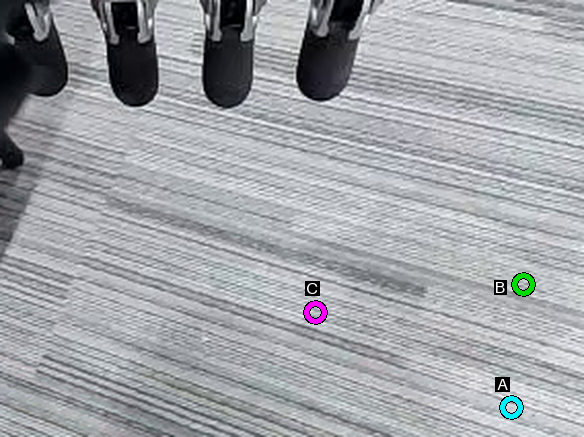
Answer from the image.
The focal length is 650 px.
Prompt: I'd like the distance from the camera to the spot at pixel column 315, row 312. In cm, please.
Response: around 63.2 cm

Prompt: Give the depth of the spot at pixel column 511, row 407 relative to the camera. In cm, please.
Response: around 61.1 cm

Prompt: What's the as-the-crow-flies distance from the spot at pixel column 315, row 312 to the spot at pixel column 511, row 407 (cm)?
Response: around 18.5 cm

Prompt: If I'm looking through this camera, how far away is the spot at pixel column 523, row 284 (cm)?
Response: around 64.7 cm

